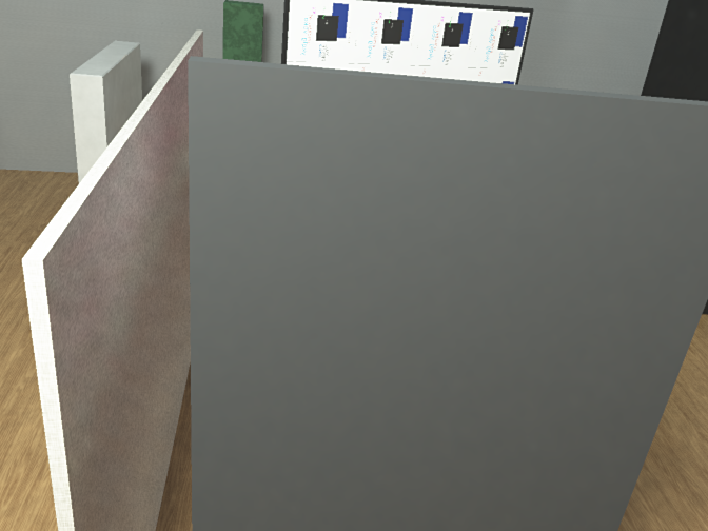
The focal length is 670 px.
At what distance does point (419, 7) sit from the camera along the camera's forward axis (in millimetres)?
1384

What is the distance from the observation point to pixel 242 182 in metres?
0.593

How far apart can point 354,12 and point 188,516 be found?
1228mm

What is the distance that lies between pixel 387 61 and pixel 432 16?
0.132 metres

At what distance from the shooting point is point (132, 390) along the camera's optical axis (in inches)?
48.22

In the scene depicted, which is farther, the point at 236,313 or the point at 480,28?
the point at 480,28

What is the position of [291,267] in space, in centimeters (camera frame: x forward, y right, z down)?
(63.5, -5.9, 0.2)

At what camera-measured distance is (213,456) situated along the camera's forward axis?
0.732 m

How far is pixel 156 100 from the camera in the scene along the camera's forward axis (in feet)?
4.369

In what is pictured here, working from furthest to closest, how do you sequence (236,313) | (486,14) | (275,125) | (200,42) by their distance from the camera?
1. (200,42)
2. (486,14)
3. (236,313)
4. (275,125)

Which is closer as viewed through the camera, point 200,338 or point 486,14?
point 200,338

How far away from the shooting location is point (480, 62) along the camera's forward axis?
1494mm

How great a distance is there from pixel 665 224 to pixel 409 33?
0.891 meters

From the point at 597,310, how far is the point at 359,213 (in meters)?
0.273

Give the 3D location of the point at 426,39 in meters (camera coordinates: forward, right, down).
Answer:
(1.421, 0.152, -0.477)

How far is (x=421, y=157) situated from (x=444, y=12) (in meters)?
0.929

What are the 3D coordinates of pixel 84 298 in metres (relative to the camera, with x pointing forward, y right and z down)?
(0.872, -0.347, 0.043)

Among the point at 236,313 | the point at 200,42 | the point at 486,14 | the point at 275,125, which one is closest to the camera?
the point at 275,125

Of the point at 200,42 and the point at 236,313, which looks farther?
the point at 200,42

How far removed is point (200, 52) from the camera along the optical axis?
6.794ft

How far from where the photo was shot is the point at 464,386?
2.362ft

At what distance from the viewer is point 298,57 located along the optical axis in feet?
4.393

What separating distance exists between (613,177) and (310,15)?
0.861 meters
